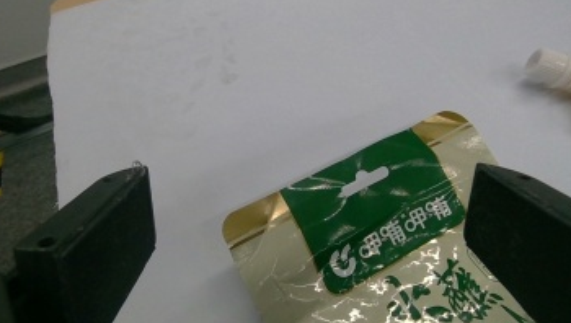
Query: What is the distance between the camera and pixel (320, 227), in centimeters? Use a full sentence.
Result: Measured from the camera, pixel (320, 227) is 13.9 centimeters away.
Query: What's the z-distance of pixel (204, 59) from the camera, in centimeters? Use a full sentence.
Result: Measured from the camera, pixel (204, 59) is 26.3 centimeters away.
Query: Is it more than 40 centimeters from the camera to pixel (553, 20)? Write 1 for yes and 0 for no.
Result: 0
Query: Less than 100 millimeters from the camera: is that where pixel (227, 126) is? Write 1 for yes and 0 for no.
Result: 0
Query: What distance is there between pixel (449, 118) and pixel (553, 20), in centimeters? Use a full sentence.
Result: Taking depth into account, pixel (449, 118) and pixel (553, 20) are 18.0 centimeters apart.
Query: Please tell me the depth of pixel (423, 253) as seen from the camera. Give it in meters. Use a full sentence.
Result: From where the picture was taken, pixel (423, 253) is about 0.158 meters away.
